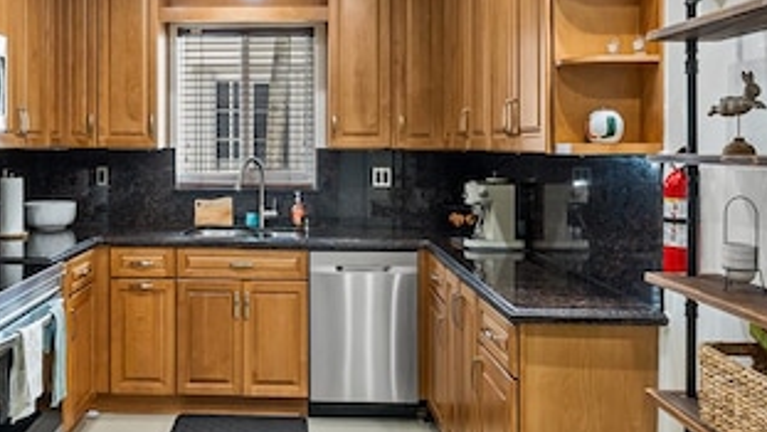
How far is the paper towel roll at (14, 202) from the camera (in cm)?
428.9
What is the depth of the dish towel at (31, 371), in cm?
300.4
